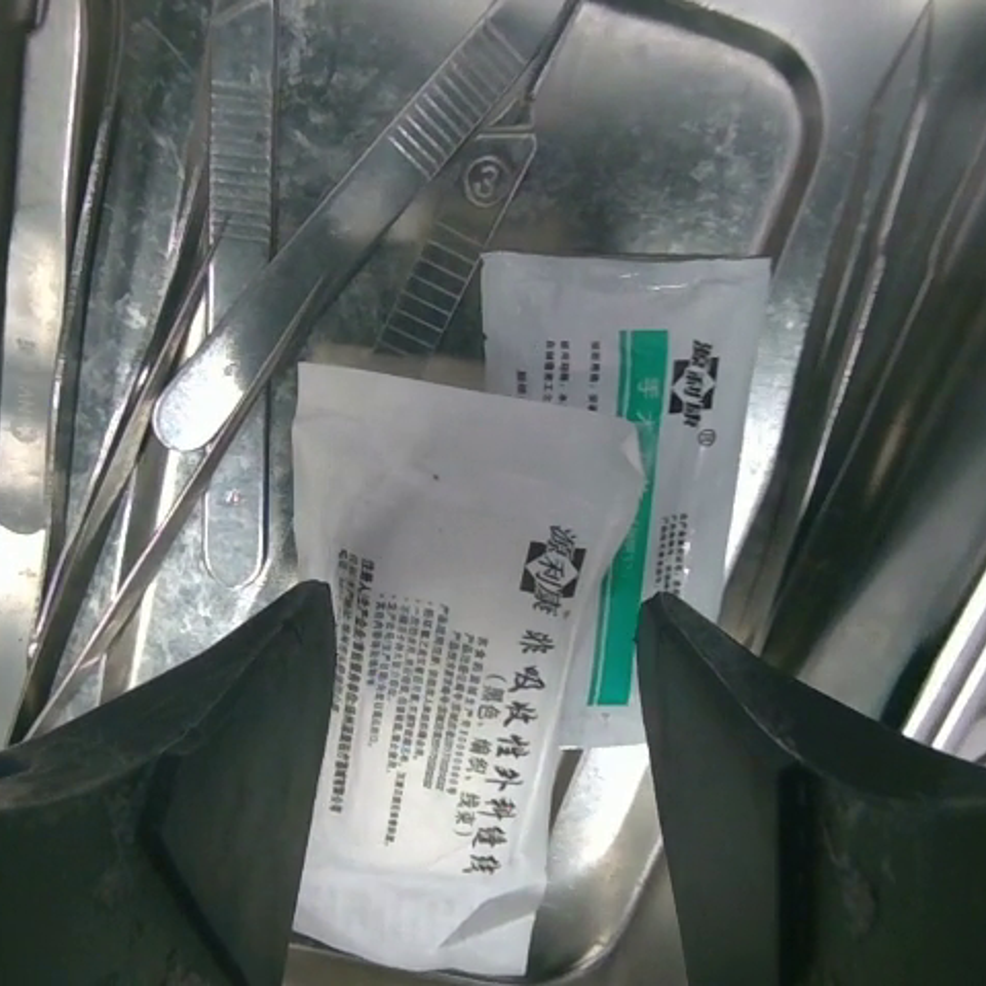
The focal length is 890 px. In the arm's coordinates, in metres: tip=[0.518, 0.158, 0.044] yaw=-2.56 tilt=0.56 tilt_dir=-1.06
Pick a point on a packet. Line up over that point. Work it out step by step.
Packet: at (465, 491)
Where the gripper would land: (481, 590)
Error right in the image ≈ -0.003 m
Error up in the image ≈ 0.017 m
Image right, in the arm's axes = (cos(yaw), sin(yaw)) = (cos(-2.56), sin(-2.56)) = (-0.836, -0.549)
Image up, in the arm's axes = (-sin(yaw), cos(yaw)) = (0.549, -0.836)
Move = error right × image right + error up × image up = -0.003 × (-0.836, -0.549) + 0.017 × (0.549, -0.836) = (0.012, -0.013) m
Target = tip + move = (0.518, 0.158) + (0.012, -0.013) = (0.530, 0.145) m
Length of the move = √(0.012² + (-0.013)²) = 0.018 m
Already lined up (within 0.02 m)? 0.018 < 0.02, so yes
